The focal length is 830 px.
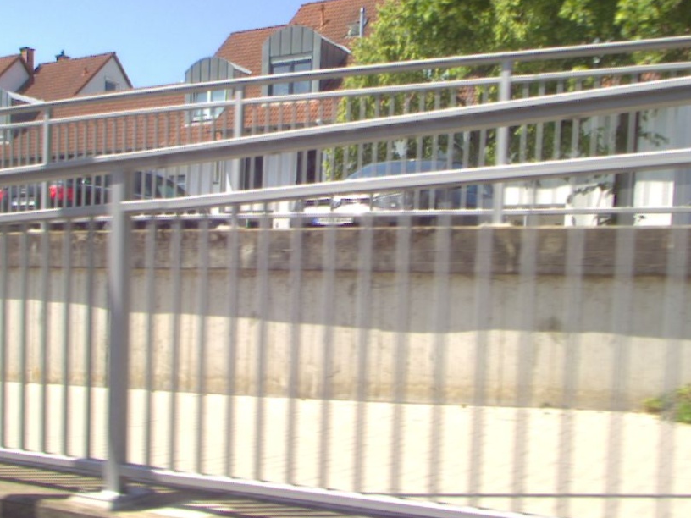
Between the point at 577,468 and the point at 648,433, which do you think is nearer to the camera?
the point at 577,468

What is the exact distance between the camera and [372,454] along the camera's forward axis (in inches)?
181

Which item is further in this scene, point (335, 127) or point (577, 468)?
point (577, 468)

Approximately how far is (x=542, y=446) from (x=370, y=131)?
2.81 m

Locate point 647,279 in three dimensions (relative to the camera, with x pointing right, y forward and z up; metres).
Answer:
(2.15, 6.15, -0.16)

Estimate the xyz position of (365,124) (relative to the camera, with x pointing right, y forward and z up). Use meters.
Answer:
(0.06, 2.63, 0.39)

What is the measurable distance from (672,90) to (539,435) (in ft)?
10.7

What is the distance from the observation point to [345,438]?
5.10 meters

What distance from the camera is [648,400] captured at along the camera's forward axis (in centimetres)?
610

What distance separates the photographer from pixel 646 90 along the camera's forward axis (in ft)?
7.46

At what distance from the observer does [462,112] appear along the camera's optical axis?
8.21ft

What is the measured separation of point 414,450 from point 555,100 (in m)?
2.77

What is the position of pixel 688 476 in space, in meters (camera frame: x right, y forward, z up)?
(1.66, 4.10, -1.03)

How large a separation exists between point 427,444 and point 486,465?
2.14 ft

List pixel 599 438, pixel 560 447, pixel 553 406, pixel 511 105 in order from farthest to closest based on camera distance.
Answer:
pixel 553 406, pixel 599 438, pixel 560 447, pixel 511 105

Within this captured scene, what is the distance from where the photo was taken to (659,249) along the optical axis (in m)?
6.06

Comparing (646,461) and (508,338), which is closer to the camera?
(646,461)

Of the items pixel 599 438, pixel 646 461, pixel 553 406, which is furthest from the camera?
pixel 553 406

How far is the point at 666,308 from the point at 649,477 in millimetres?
2322

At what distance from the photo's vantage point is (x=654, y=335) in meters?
6.14

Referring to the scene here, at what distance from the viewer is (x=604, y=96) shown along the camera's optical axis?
91.8 inches

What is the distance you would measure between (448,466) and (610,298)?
255 centimetres

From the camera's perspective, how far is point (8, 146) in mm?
8934
